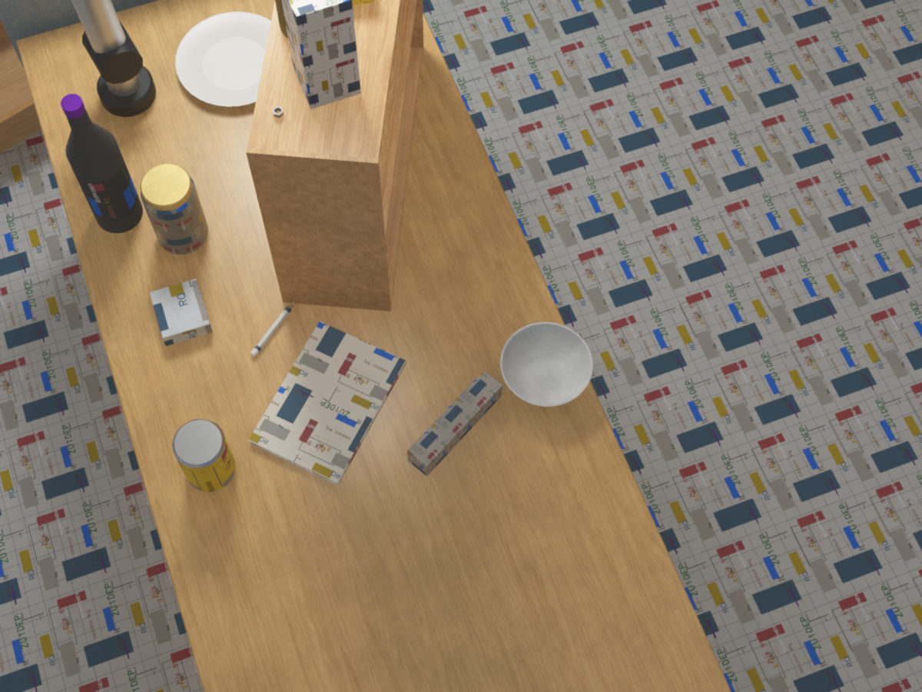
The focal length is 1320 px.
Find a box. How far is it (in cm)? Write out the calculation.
Location: (455, 423)
Edges: (414, 466), (495, 379)
Apparent size = √((495 − 414)² + (466 − 379)²) = 119 px
True size ≈ 17.8 cm
Depth = focal length × true size / apparent size = 1320 × 17.8 / 119 = 197.4 cm
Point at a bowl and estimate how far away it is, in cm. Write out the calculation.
Location: (546, 364)
Edges: (514, 332), (577, 395)
Apparent size = √((577 − 514)² + (395 − 332)²) = 89 px
True size ≈ 13.5 cm
Depth = focal length × true size / apparent size = 1320 × 13.5 / 89 = 200.2 cm
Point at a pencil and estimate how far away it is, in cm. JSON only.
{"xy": [271, 330], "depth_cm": 203.7}
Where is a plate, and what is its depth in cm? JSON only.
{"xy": [223, 58], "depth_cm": 226.2}
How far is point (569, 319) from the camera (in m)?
2.837
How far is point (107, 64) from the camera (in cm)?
208.4
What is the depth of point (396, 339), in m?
2.043
